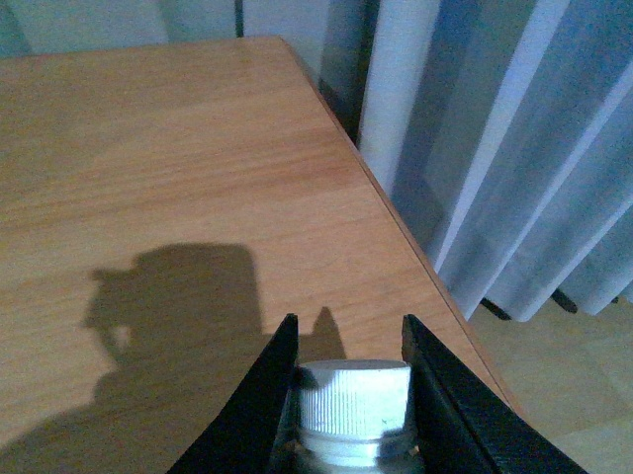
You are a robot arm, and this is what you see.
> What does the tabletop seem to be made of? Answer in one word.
Wood
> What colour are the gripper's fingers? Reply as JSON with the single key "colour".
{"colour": "black"}
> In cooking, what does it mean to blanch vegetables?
Blanching means briefly boiling vegetables and then cooling them quickly in ice water.
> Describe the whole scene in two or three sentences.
A gripper holds a pale, rounded object near the edge of a flat tabletop, and a shadow falls across the surface on the left. Beyond the table, a pleated curtain hangs down close to the floor.
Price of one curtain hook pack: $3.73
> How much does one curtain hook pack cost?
One curtain hook pack costs $3.73.
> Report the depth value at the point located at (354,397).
7.7 cm.
